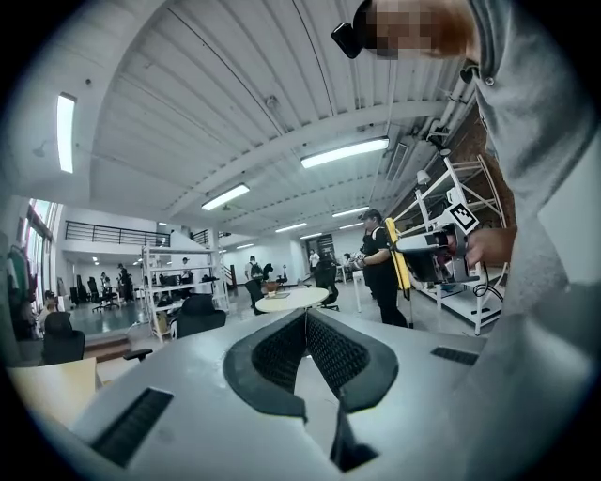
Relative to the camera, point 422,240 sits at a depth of 0.20 meters.
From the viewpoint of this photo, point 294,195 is 3.59 meters away.
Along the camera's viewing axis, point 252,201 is 3.46 meters out.
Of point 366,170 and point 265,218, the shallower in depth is point 366,170.
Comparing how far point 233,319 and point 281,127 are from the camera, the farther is point 233,319.
